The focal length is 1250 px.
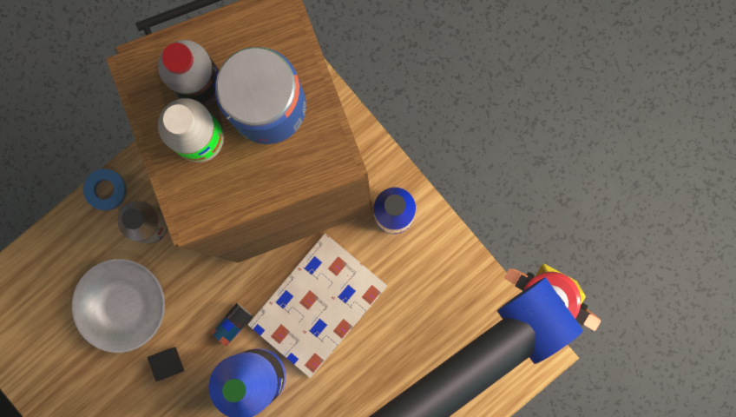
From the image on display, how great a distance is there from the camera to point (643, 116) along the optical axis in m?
2.667

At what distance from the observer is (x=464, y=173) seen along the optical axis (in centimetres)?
266.3

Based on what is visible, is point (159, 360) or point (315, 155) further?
point (159, 360)

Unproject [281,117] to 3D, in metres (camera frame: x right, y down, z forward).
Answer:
(-0.089, -0.093, 1.284)

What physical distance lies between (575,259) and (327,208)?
115.6cm

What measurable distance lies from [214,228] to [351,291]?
1.867 feet

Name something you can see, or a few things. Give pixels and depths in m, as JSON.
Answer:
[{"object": "jar", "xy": [260, 95], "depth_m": 1.270}, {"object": "bowl", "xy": [118, 306], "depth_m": 1.954}]

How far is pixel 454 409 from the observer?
1.375 meters

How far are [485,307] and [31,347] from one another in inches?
28.03

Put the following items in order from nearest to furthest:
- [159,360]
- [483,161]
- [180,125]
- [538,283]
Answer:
[180,125]
[538,283]
[159,360]
[483,161]

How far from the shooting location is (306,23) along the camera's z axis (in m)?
1.414

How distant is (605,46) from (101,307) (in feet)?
4.192

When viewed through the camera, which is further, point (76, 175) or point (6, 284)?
point (76, 175)

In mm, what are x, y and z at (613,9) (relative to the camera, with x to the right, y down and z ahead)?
(526, -426, 2685)

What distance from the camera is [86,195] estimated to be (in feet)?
6.406

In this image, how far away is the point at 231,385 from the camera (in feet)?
5.371

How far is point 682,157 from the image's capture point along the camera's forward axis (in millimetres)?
2659

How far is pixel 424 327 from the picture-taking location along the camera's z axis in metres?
1.949
